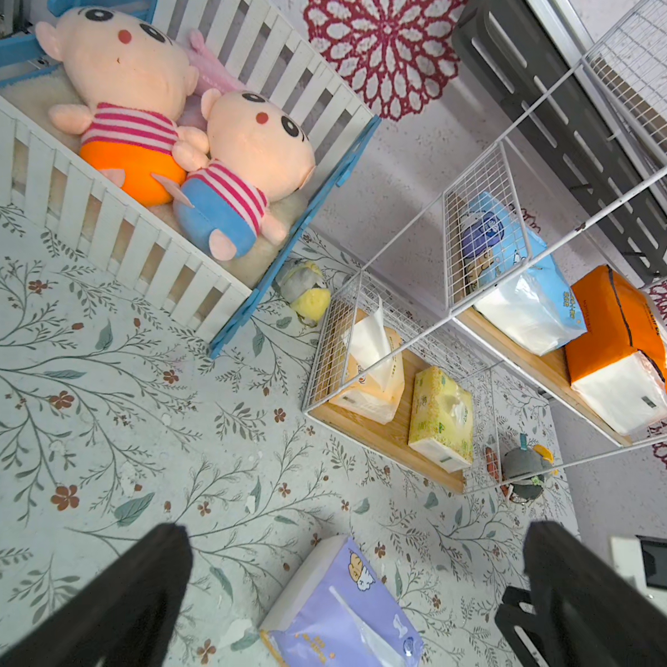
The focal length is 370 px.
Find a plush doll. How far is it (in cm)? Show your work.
Position in the image: (131, 75)
Endpoints: (81, 140), (164, 35)
Size in pixels = √((164 - 81)² + (140 - 35)²) = 134 px
Actual size ≈ 12.5 cm
Depth = focal length · actual size / size in pixels = 370 · 12.5 / 134 = 34.5 cm
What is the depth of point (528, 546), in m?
0.098
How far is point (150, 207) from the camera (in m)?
0.385
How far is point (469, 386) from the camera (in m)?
0.731
